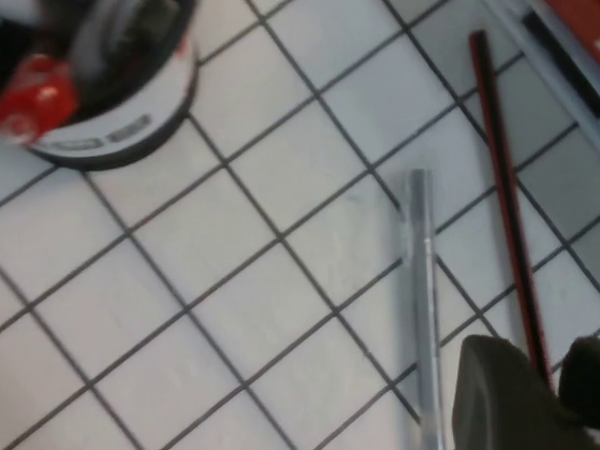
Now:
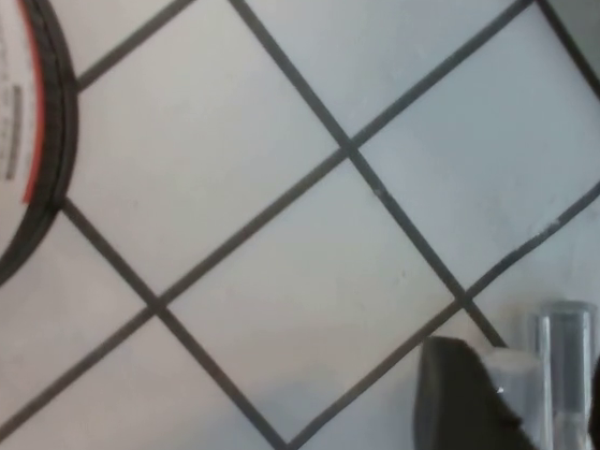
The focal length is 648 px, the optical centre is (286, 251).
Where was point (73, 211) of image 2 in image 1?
[187, 119]
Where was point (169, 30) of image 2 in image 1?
[232, 43]
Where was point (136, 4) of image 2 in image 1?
[219, 32]
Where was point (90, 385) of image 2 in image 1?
[191, 199]
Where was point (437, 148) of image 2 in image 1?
[353, 96]
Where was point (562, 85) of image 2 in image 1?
[412, 69]
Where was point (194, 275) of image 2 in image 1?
[240, 151]
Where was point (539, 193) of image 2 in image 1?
[403, 119]
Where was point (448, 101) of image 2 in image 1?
[358, 75]
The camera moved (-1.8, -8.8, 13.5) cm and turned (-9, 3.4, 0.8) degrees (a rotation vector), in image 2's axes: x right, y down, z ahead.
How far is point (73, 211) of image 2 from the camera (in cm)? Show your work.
Same point in image 1: (187, 119)
Lens distortion: small
Corrected for the turn = (187, 119) rotated by (9, -3.4, -0.8) degrees = (139, 8)
Disparity in y = 8 − 211 = -203 px
Pixels from centre = 8 − 251 = -243 px
Depth = (focal length × move down − pixels from centre × move ahead) ÷ disparity = (648 × (-8.8) − (-243) × 13.5) ÷ (-203) = (-5702.4 − (-3280.5)) ÷ (-203) = -2421.9 ÷ (-203) = 11.9 cm
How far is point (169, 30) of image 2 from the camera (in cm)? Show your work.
Same point in image 1: (232, 43)
Lens distortion: small
Corrected for the turn = (232, 43) rotated by (9, -3.4, -0.8) degrees = (184, -77)
Disparity in y = -77 − 30 = -107 px
Pixels from centre = -77 − 251 = -328 px
Depth = (focal length × move down − pixels from centre × move ahead) ÷ disparity = (648 × (-8.8) − (-328) × 13.5) ÷ (-107) = (-5702.4 − (-4428)) ÷ (-107) = -1274.4 ÷ (-107) = 11.9 cm
